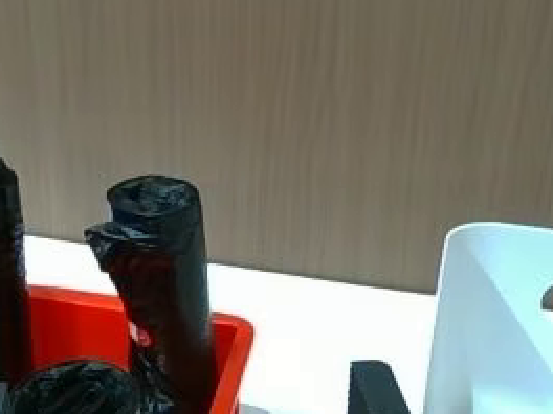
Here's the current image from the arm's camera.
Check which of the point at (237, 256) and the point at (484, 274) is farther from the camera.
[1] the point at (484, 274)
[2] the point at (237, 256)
2
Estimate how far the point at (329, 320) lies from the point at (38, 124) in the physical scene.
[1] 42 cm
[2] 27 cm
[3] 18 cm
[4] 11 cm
2
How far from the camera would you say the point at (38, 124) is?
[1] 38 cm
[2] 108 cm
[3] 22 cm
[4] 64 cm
4
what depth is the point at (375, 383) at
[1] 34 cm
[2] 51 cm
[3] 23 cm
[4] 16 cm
4
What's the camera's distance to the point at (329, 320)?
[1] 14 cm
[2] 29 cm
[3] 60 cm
3
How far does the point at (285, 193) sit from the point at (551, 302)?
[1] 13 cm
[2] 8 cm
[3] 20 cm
3
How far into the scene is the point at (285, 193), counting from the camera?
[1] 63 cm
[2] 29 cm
1
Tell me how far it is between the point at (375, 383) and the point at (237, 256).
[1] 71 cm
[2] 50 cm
2
